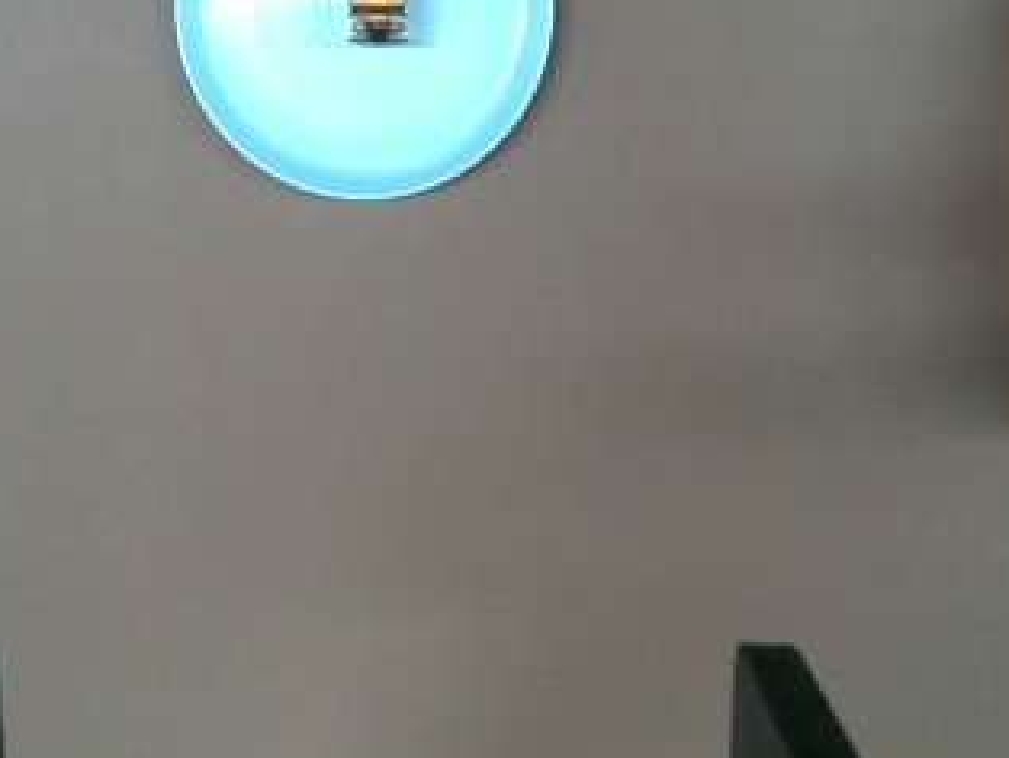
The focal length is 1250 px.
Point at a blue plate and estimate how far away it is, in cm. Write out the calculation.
Location: (358, 123)
Edge pixels: (175, 6), (551, 6)
Apparent span = 551 - 175 = 376 px
True span ≈ 18.5 cm
Distance from the camera = focal length · true span / apparent span = 1250 · 18.5 / 376 = 61.5 cm
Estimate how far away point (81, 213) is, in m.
0.643
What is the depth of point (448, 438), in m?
0.654
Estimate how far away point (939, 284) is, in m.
0.635
